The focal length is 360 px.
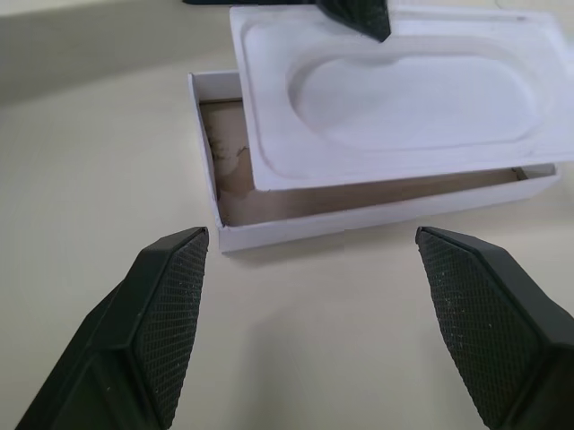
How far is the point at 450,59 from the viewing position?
0.174 metres

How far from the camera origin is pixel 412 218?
17.3cm

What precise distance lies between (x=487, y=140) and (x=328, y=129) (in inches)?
2.83

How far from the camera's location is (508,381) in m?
0.063

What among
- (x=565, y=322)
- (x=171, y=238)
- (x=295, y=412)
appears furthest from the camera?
(x=295, y=412)

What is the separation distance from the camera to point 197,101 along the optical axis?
0.182 m

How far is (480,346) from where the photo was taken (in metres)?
0.071

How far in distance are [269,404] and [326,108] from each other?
0.382 feet

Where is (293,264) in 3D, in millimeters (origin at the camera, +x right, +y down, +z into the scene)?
(5, 22, 159)

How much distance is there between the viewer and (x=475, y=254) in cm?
7.4

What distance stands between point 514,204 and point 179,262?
0.188 metres

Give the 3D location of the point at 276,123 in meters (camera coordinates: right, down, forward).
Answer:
(-0.002, -0.036, 0.139)

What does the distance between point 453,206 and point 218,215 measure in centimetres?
11.5

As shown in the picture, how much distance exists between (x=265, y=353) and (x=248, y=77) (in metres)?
0.110

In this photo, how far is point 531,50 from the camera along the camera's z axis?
0.577ft

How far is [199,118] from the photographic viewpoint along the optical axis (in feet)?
0.567

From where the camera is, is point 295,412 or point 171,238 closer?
point 171,238

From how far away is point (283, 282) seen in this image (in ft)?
0.503

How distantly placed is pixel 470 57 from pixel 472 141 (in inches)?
2.14

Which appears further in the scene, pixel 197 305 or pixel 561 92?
pixel 561 92

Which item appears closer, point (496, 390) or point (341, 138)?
point (496, 390)

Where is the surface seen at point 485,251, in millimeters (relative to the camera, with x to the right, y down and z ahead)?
(43, 8, 74)

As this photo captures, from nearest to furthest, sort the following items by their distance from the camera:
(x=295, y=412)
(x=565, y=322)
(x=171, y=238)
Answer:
(x=565, y=322), (x=171, y=238), (x=295, y=412)
